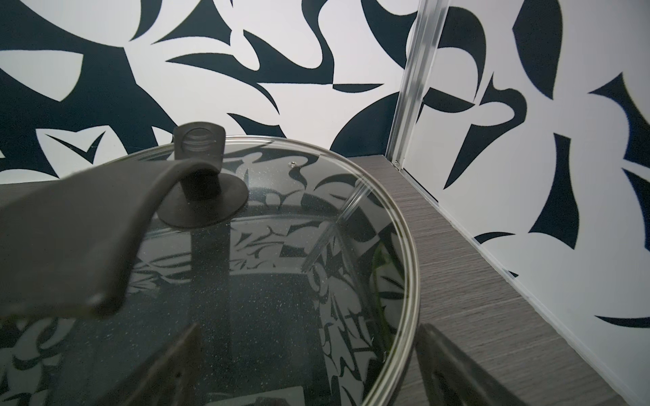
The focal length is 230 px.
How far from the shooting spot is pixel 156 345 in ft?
0.564

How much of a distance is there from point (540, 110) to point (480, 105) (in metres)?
0.079

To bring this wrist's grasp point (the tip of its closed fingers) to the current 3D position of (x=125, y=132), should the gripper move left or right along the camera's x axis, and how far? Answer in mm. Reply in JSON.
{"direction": "left", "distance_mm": 321}

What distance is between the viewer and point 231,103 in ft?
1.304

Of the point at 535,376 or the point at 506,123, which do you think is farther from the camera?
the point at 506,123

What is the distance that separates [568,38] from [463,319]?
28.7 cm

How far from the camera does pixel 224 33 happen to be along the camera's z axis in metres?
0.348

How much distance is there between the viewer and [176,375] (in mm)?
80

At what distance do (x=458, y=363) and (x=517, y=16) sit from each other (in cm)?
38.6

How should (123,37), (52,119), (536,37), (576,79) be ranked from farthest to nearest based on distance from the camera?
(52,119)
(123,37)
(536,37)
(576,79)

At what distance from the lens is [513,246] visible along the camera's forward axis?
30.0 cm

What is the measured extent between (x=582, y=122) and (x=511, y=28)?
5.45 inches

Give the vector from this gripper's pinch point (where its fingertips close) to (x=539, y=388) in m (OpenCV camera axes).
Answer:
(0.173, 0.081, 0.078)

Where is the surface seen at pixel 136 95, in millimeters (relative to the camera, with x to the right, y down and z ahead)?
(-284, -165, 365)

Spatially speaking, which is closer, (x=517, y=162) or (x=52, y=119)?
(x=517, y=162)

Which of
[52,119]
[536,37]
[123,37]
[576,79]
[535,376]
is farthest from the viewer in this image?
[52,119]

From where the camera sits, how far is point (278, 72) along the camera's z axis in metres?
0.388

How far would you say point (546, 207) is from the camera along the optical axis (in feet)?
0.860

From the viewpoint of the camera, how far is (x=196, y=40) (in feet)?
1.134

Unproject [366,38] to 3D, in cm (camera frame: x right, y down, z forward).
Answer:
(9.1, -26.6, 38.9)

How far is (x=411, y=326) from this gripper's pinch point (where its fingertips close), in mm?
44

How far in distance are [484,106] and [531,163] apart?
0.099 meters

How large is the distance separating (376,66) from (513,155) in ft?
0.847

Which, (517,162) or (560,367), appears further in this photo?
(517,162)

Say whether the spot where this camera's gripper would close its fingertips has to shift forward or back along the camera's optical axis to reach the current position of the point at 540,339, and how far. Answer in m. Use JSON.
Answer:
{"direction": "forward", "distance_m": 0.106}

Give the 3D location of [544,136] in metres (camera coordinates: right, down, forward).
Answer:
(0.264, -0.073, 0.258)

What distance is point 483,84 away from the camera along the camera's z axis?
0.320 meters
